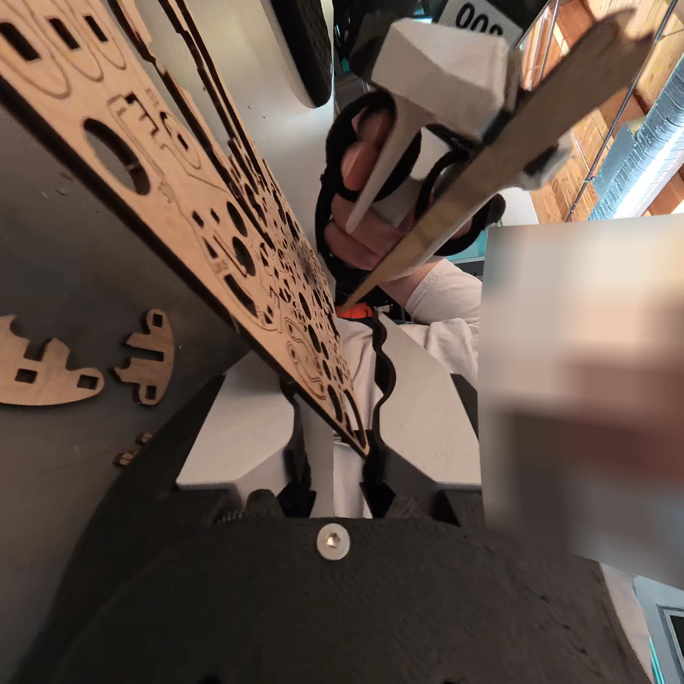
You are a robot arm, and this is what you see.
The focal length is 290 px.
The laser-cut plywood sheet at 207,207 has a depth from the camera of 7cm.
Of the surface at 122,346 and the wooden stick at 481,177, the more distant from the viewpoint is the surface at 122,346.
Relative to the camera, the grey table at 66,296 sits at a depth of 8cm.
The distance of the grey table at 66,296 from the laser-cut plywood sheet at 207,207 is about 5cm.
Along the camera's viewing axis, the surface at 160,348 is 10cm out.
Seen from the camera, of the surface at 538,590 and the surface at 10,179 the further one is the surface at 10,179.
